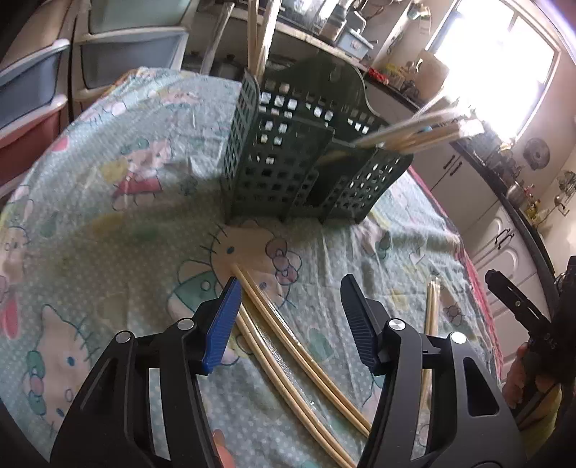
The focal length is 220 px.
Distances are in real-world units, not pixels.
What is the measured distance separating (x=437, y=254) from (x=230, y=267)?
1.114ft

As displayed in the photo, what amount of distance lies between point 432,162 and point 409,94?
2.358 ft

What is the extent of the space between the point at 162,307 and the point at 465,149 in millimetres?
1615

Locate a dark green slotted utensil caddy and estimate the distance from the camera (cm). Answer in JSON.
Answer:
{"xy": [302, 158], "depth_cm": 17.0}

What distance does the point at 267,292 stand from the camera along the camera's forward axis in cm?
16.8

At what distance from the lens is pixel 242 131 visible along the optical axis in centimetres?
15.2

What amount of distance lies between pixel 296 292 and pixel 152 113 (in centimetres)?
32.3

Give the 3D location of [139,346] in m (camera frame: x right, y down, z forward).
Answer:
(-0.057, 0.045, 0.063)

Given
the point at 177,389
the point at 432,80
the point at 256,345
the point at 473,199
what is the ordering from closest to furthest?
the point at 177,389 < the point at 256,345 < the point at 473,199 < the point at 432,80

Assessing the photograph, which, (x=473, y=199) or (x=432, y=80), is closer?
(x=473, y=199)

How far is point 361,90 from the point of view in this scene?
19.8 cm

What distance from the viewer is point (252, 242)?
0.191 m

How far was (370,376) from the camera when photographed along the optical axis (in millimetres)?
148

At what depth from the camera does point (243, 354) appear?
0.425ft

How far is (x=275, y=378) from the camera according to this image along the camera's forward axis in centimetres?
12.4

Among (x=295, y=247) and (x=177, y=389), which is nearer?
(x=177, y=389)

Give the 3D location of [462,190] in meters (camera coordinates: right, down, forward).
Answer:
(1.165, -0.260, 1.124)

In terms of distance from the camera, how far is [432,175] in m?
1.224
